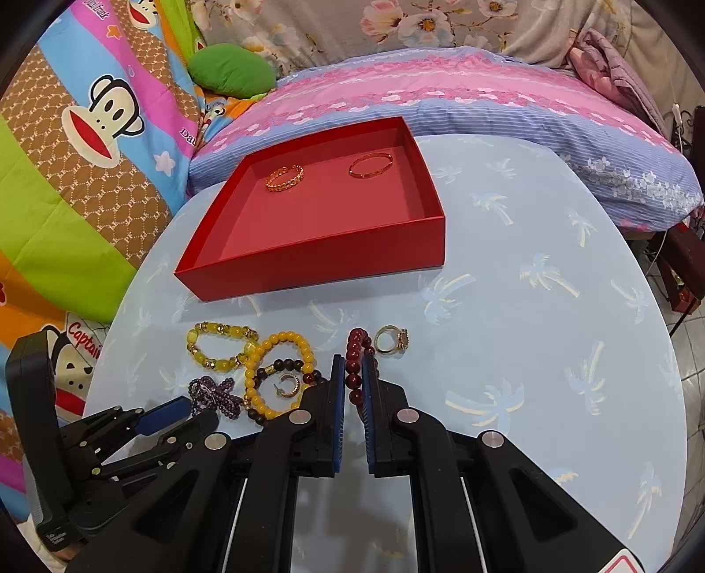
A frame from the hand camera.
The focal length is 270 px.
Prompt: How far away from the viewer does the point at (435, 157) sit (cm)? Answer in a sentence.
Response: The estimated depth of the point at (435, 157) from the camera is 31.0 centimetres.

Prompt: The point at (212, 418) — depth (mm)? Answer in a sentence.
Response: In camera coordinates, the point at (212, 418) has a depth of 171 millimetres.

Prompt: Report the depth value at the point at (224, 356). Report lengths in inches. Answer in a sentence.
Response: Along the camera's viewing axis, the point at (224, 356) is 8.4 inches out.

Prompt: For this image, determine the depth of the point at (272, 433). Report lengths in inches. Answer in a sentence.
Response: The z-distance from the camera to the point at (272, 433) is 2.8 inches.

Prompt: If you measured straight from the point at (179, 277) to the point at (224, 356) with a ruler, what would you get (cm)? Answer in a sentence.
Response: Taking depth into account, the point at (179, 277) and the point at (224, 356) are 8.9 centimetres apart.

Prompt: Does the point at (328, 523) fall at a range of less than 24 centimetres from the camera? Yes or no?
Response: Yes.

